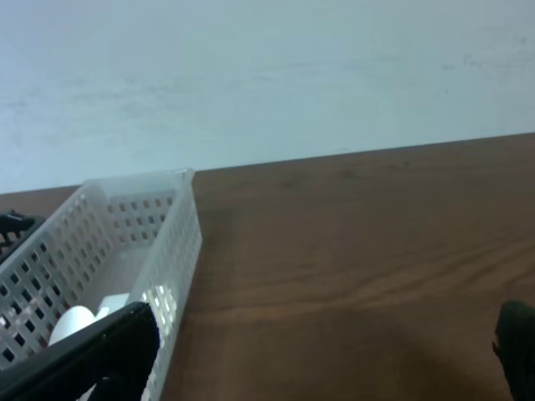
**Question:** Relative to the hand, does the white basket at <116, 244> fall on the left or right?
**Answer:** Left.

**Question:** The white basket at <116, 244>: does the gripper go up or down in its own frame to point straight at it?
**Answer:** Down.

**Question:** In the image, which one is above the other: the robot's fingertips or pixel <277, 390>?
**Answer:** The robot's fingertips.

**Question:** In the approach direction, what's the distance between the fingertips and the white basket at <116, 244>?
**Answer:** 28.9 cm.

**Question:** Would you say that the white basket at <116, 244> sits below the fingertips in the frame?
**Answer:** No.

